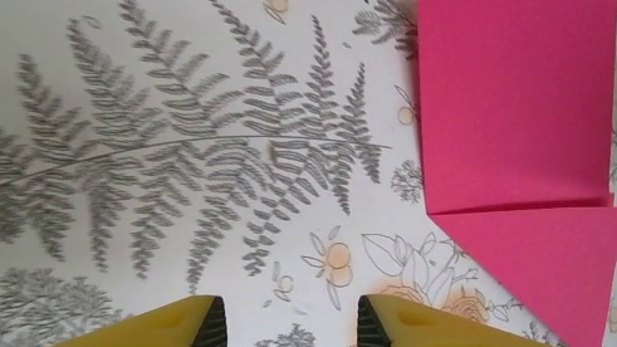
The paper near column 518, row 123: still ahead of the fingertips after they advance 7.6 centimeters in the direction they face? Yes
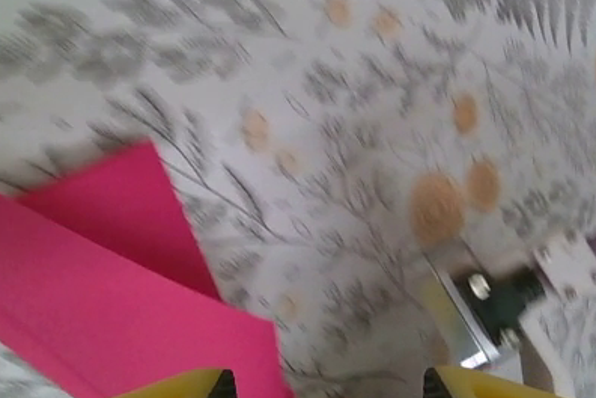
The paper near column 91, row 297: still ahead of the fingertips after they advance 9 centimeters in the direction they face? No
